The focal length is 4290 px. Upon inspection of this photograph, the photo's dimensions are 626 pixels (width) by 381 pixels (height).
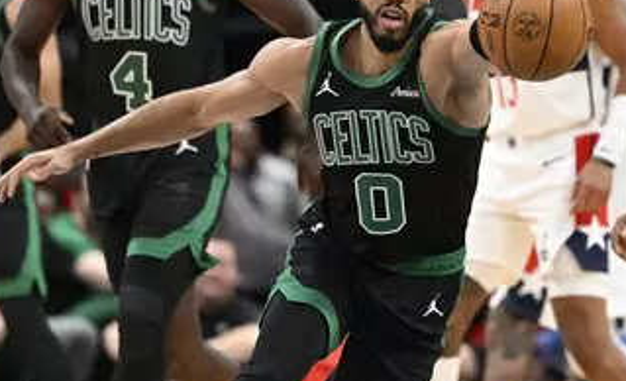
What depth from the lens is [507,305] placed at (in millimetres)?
16560

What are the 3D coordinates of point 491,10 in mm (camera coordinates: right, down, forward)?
(450, -453, 10821)

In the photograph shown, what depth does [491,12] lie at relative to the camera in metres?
10.8

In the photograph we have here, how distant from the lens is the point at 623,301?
1643 cm

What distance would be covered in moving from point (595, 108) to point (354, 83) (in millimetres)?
4599

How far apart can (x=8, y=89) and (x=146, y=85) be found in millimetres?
467

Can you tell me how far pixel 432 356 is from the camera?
11692 mm

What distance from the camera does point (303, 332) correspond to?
11099 mm

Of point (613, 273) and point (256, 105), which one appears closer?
point (256, 105)

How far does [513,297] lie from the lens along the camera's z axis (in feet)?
54.1

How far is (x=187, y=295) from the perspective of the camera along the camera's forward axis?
14.1 m

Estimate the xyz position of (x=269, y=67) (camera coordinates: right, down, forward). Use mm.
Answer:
(-115, -326, 11402)

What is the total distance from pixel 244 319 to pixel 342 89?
11.7 m

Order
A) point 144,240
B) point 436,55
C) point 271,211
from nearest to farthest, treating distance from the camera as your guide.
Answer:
point 436,55 → point 144,240 → point 271,211

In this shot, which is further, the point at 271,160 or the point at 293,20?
the point at 271,160

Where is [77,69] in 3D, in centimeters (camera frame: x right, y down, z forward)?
(-151, -77, 2755)

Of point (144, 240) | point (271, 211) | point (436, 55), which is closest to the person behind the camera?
point (436, 55)

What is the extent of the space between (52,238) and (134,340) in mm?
10417

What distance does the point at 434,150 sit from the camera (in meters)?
11.3

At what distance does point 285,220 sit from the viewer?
1036 inches

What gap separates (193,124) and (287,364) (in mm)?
808

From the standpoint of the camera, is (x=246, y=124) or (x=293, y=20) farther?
(x=246, y=124)

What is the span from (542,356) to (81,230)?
120 inches
